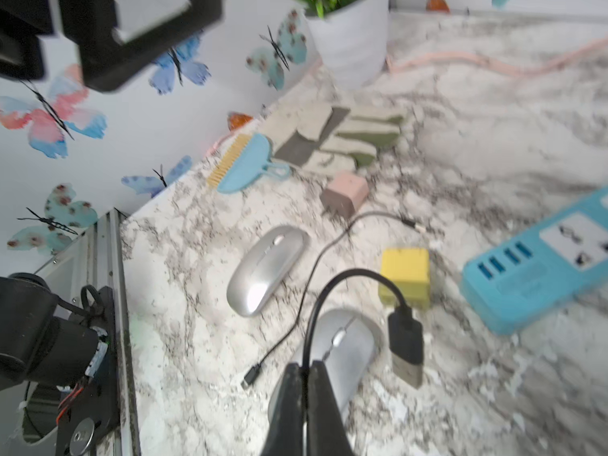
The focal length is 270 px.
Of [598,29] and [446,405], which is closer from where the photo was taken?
[446,405]

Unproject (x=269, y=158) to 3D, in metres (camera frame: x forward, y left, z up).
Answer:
(0.436, 0.057, 0.105)

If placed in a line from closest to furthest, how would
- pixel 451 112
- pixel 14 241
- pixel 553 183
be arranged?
pixel 553 183, pixel 451 112, pixel 14 241

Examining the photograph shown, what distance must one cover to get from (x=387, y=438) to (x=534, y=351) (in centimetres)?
12.0

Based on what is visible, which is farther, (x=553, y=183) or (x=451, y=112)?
(x=451, y=112)

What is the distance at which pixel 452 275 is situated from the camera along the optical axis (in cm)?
24.5

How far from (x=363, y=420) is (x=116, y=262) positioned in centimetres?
44.0

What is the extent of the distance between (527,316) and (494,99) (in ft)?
0.882

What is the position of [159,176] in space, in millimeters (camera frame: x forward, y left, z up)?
(572, 312, 104)

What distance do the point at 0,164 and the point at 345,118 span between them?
22.33 inches

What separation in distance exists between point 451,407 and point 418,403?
0.021 m

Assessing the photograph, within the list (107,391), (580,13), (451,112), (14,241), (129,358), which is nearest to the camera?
(107,391)

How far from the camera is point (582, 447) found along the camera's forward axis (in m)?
0.166

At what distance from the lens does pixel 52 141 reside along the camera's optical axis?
0.451 meters

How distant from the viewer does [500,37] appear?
40.0 cm

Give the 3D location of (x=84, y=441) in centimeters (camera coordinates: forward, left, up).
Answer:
(26.9, 22.4, -20.2)

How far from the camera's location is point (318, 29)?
0.396 meters

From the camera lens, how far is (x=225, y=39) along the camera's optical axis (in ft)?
1.686

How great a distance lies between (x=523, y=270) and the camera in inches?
7.86

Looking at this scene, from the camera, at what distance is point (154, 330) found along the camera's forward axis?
33.9cm

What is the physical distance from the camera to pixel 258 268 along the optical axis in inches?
11.73

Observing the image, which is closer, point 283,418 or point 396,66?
point 283,418

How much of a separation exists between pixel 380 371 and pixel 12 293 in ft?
1.152
